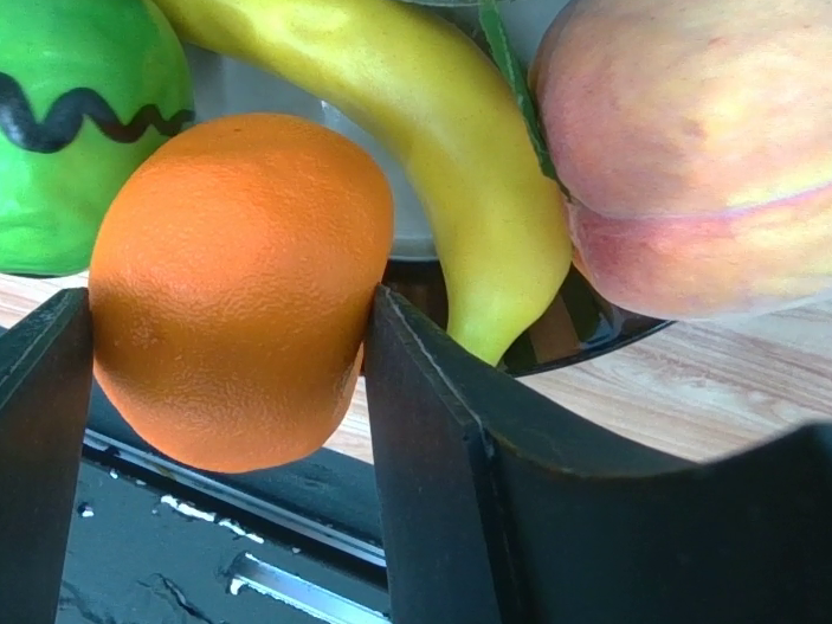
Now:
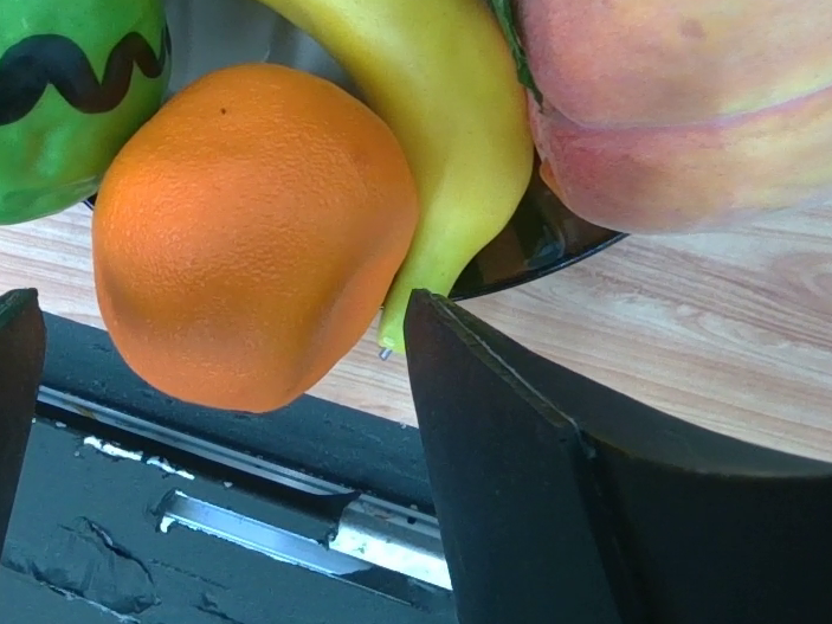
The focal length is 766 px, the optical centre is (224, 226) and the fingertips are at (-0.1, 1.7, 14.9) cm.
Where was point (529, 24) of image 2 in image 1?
[547, 122]
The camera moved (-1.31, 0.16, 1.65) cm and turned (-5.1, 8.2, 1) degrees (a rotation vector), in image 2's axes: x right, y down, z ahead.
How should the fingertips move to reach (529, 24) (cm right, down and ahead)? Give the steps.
Match in image 1: (547, 122)
Lens distortion: small
Without the rotation = (547, 122) rotated by (5.1, -8.2, -1) degrees = (426, 54)
Disparity in x = 426 - 529 = -103 px
Pixels from centre = 426 - 224 = 202 px
Depth = (focal length * move right - pixels from centre * move ahead) / disparity = (766 * (-1.31) - 202 * 1.65) / (-103) = (-1003.46 - 333.3) / (-103) = -1336.76 / (-103) = 13.0 cm
Right of the camera = (x - centre x) * depth / focal length = (529 - 224) * 13.0 / 766 = 5.2 cm
Down from the camera = (y - centre y) * depth / focal length = (24 - 226) * 13.0 / 766 = -3.4 cm
Offset = (right, down, depth) - fingertips = (5.2, -3.4, 13.0) - (-0.1, 1.7, 14.9) = (5.3, -5.1, -1.9) cm
Between the fingers? no
